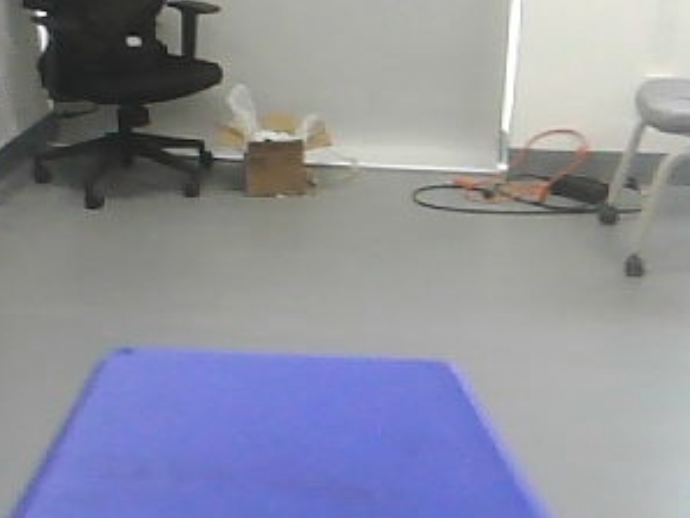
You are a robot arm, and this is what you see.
Quick one: depth of the spot at pixel x=498, y=38?
3.87 m
What depth would a depth sensor at the camera report for the spot at pixel x=133, y=101?
3.53 m
If I'm looking through this camera, how far away is the spot at pixel x=368, y=42?
3.92 m
I need to know: is the spot at pixel x=628, y=486 nearer the camera than the spot at pixel x=277, y=184 is? (yes/no)
yes
Is it more than 2 m from the camera to the spot at pixel x=428, y=29? (yes/no)
yes
Please verify whether the lens is less than 2 m from the spot at pixel x=101, y=31. (yes/no)
no
